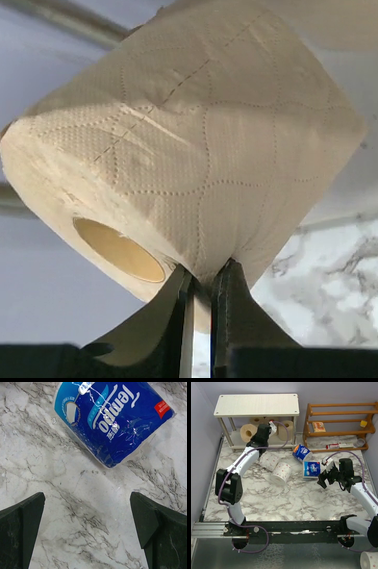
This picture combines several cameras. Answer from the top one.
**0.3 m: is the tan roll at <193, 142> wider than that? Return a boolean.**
false

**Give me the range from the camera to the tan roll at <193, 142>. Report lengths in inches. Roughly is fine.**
5 in

